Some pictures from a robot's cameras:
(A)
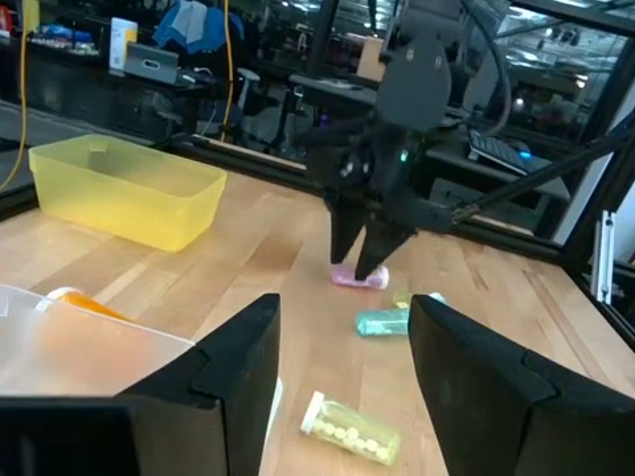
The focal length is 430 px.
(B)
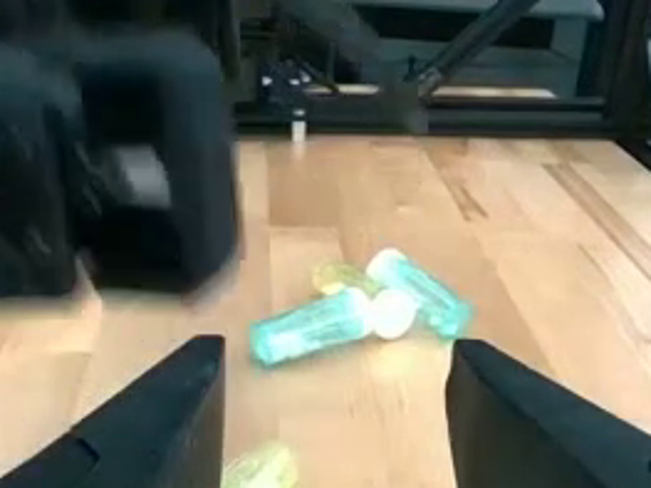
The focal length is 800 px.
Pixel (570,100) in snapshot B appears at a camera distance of 34 inches.
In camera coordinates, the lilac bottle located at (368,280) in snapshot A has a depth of 20 inches.
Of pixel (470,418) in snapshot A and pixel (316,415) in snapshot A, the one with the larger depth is pixel (316,415) in snapshot A.
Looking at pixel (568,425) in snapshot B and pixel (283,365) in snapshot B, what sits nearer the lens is pixel (568,425) in snapshot B.
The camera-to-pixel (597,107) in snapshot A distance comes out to 143 inches.
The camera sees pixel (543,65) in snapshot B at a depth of 46 inches.
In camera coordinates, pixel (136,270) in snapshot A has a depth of 17 inches.
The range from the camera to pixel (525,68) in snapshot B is 46 inches.
